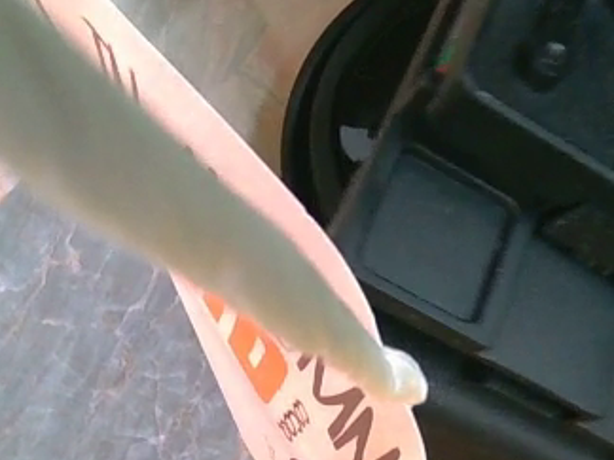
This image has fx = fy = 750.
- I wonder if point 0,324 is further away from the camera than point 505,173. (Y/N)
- Y.
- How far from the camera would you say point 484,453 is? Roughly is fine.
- About 11 cm.
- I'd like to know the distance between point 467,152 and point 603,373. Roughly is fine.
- About 4 cm.
